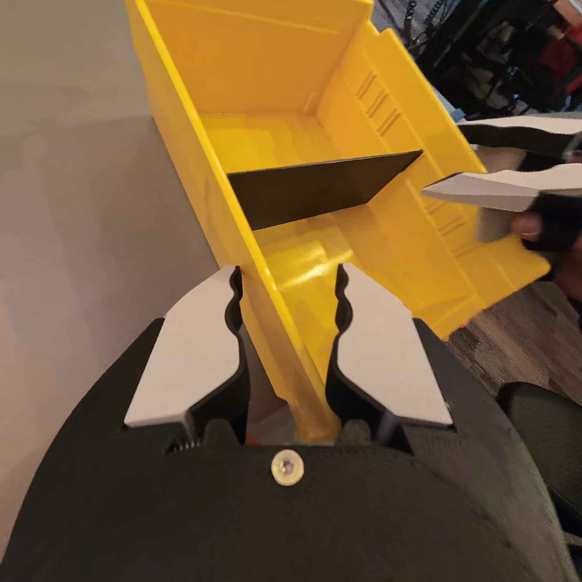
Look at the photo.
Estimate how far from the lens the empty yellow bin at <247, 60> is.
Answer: About 8.7 inches
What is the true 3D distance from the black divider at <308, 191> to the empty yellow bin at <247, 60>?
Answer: About 5.2 inches
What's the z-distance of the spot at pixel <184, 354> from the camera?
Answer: About 3.0 inches
